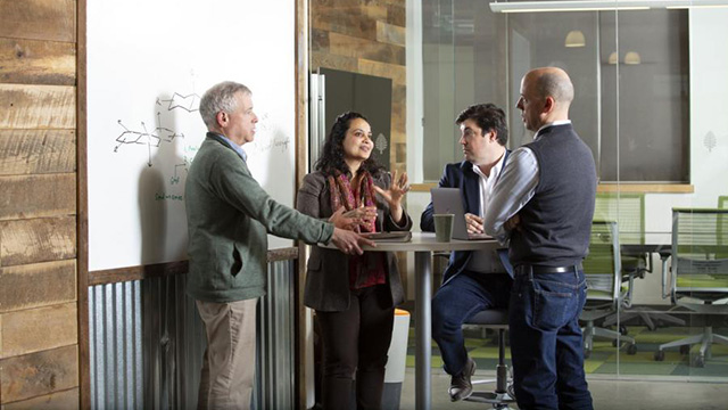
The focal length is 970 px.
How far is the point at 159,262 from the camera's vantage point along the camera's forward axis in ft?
12.7

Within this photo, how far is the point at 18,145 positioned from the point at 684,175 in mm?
4075

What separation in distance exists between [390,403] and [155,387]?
5.09ft

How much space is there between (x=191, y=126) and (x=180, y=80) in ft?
0.68

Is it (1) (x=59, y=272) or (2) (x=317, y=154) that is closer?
(1) (x=59, y=272)

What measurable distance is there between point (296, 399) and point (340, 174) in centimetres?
126

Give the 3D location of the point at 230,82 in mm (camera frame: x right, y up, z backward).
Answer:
(-525, 481, -3814)

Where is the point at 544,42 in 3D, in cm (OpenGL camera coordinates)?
(114, 103, -615)

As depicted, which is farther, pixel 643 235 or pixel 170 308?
pixel 643 235

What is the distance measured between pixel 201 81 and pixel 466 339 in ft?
9.62

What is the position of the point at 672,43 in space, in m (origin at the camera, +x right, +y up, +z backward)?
(1.84, 0.96, -5.77)

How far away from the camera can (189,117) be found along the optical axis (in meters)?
4.02

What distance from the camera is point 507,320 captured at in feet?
14.1

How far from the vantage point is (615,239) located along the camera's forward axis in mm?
5957

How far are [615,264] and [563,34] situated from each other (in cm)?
147

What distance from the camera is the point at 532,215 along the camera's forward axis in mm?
3580

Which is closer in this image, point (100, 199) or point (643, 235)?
point (100, 199)

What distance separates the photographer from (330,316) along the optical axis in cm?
411

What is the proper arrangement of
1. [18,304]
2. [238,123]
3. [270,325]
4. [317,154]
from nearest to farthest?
[18,304] < [238,123] < [270,325] < [317,154]

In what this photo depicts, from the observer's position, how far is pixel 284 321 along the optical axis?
15.5 feet

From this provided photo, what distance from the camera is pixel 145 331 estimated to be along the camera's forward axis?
376 cm

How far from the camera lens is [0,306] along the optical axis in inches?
121

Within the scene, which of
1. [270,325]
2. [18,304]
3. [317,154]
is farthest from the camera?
[317,154]
